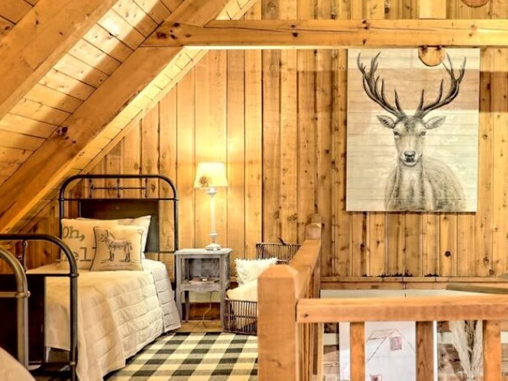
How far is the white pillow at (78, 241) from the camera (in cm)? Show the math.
Edge pixels: (78, 218), (78, 270)
Actual size ~ 37.7 cm
Size in pixels = 270 - 218 = 52 px
Focal length ~ 560 px
Distance from the camera = focal length * actual size / size in pixels = 560 * 37.7 / 52 = 406.0 cm
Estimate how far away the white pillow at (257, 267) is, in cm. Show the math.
Edge pixels: (234, 265), (277, 263)
Actual size ~ 34.5 cm
Size in pixels = sqrt((277 - 234)**2 + (265 - 263)**2) = 43 px
Distance from the camera = focal length * actual size / size in pixels = 560 * 34.5 / 43 = 449.3 cm
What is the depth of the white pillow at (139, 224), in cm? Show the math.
Edge pixels: (113, 221), (150, 221)
Actual size ~ 29.8 cm
Size in pixels = 150 - 113 = 37 px
Distance from the camera = focal length * actual size / size in pixels = 560 * 29.8 / 37 = 451.0 cm
